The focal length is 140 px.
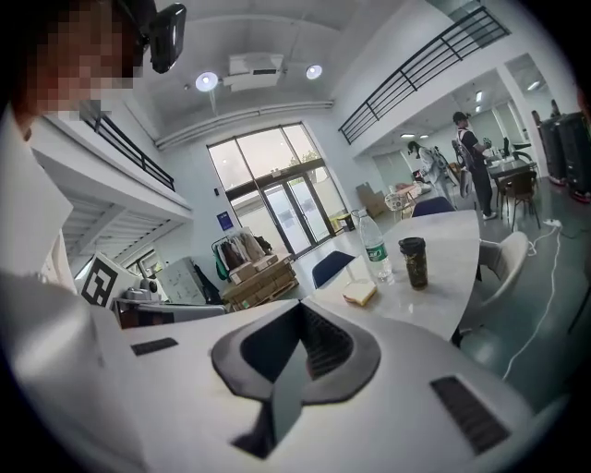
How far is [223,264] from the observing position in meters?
2.89

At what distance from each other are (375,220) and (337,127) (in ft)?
13.15

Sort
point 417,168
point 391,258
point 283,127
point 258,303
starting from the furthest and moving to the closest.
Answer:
point 417,168 → point 283,127 → point 258,303 → point 391,258

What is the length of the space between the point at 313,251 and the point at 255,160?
11.189ft

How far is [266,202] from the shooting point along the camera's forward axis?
4.05 metres

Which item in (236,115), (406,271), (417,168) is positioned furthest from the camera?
(417,168)

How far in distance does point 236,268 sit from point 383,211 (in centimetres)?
515.8

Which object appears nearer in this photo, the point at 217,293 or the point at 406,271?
the point at 406,271

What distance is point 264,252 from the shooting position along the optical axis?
3363 millimetres

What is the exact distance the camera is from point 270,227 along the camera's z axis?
4.07 m

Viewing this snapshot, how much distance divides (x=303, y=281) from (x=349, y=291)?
2.26 metres

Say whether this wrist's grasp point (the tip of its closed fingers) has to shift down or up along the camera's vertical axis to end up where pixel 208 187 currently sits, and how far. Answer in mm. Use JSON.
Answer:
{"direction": "up", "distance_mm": 1310}

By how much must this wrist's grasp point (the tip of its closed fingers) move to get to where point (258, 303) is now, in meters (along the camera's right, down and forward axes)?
(-0.752, 1.238, 2.247)

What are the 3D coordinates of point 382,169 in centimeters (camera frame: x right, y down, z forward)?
(367.3, -281.2, 532.1)

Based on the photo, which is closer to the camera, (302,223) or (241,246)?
(241,246)

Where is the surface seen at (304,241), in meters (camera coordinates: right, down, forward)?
(0.155, 0.264, 4.405)

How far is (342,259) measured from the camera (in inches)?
37.12

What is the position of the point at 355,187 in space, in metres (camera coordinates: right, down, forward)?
(2.056, -1.681, 4.746)

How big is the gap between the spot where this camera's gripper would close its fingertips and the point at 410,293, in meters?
0.55

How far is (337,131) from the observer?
4719mm

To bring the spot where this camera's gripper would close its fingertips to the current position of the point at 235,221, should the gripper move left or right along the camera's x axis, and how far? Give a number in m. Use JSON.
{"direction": "left", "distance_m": 1.669}

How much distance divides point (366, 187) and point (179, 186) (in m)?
5.89

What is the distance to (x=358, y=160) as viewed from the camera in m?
4.91

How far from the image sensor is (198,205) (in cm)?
319.2

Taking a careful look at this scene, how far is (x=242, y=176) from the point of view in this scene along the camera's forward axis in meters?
3.83

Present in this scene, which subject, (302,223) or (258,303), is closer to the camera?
(258,303)

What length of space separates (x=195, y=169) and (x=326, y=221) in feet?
14.23
